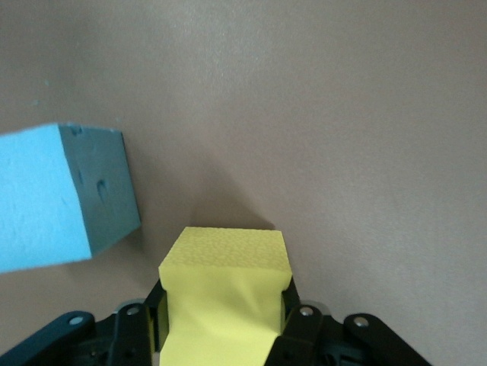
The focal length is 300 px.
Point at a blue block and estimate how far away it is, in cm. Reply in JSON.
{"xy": [68, 206], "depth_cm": 12.9}
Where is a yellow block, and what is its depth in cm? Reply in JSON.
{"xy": [225, 277], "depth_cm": 13.0}
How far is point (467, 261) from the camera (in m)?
0.195
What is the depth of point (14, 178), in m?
0.127
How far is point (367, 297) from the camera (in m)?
0.199
